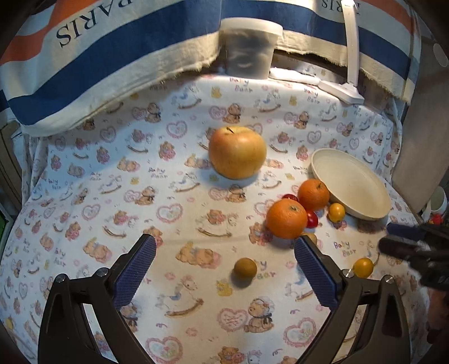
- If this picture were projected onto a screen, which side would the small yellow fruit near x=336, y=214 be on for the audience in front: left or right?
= right
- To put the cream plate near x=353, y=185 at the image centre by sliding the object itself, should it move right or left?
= left
